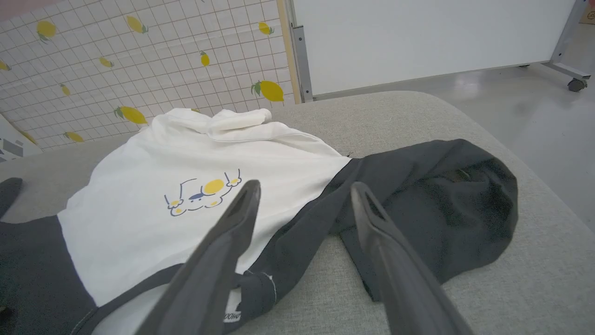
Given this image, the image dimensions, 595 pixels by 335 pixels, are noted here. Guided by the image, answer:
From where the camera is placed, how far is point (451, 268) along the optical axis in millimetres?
171

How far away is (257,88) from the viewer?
2.701 ft

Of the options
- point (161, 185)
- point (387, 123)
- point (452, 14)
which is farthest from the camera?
point (452, 14)

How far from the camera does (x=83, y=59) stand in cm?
74.7

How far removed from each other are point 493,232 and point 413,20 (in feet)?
3.042

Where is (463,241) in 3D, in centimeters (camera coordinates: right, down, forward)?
(13.4, 6.0, 18.2)

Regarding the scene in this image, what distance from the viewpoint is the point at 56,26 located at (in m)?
0.676

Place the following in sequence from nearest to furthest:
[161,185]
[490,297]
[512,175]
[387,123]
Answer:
[490,297] → [512,175] → [161,185] → [387,123]

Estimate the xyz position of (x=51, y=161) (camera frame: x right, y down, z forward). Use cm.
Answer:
(-43.7, -1.0, 38.7)

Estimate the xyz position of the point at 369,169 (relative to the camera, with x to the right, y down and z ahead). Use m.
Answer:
(0.072, 0.003, 0.228)

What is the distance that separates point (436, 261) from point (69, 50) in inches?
44.48

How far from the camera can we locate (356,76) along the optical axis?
97.0 cm

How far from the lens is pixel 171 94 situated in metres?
0.837

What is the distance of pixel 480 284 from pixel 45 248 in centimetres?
39.7

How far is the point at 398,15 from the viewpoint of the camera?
0.825 metres

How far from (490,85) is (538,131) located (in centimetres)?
36.3

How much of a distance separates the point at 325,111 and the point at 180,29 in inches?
24.62

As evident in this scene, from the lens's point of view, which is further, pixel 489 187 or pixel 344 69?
pixel 344 69

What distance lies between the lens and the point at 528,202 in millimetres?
208

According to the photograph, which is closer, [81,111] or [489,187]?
[489,187]

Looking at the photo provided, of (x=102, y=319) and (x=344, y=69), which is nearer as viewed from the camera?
(x=102, y=319)

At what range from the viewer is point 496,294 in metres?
0.157

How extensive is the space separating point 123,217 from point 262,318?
0.602 feet
